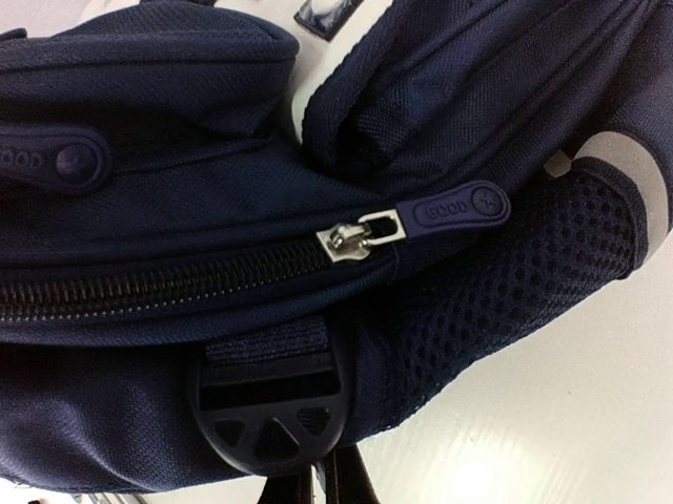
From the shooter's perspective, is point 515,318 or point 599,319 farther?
point 599,319

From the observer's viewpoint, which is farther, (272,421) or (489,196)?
(489,196)

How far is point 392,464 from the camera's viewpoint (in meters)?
0.158

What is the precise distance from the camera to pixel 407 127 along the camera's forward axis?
0.096 meters

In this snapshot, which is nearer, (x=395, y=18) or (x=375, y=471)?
(x=395, y=18)

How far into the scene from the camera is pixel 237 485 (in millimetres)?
206

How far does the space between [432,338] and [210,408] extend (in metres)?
0.056

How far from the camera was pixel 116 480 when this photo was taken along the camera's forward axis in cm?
7.0

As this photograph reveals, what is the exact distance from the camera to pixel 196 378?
72mm

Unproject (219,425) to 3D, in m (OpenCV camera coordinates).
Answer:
(-0.023, 0.036, 0.067)

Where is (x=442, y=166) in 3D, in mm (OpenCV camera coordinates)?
(31, -24, 95)

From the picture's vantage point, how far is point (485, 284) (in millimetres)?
86

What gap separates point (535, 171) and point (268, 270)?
0.085 metres

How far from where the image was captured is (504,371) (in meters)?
0.139

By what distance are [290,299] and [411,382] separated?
0.124 feet

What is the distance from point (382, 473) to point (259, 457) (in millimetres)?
126

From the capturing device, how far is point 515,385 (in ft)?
0.445

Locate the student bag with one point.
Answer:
(211,210)

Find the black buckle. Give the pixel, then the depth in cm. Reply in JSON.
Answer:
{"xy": [268, 421], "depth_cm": 6.8}
